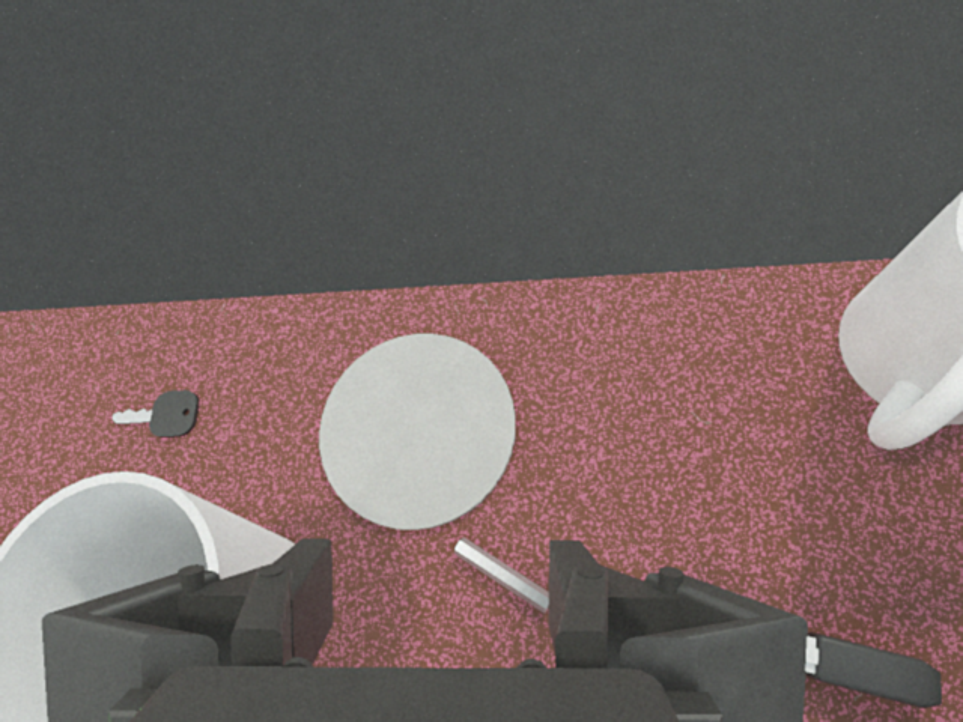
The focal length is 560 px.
To center the plug @ (873,671) on the gripper's axis, what sideways and vertical motion is required in inches? Right: 5.8 inches; down: 2.5 inches
vertical offset, wrist-cam image, gripper line to the coaster @ (417,432)
(in inches) Up: 0.3 inches
What translation, sideways and vertical only, points the jaws at the key @ (167,414) in inches? Left: 6.0 inches; up: 0.4 inches
find the forward offset of the plug @ (873,671) from the fingertips along the gripper's pointing direction
(in inches) About 2.6 inches
Fingertips to the cup @ (103,558): how far in inches? About 5.9 inches
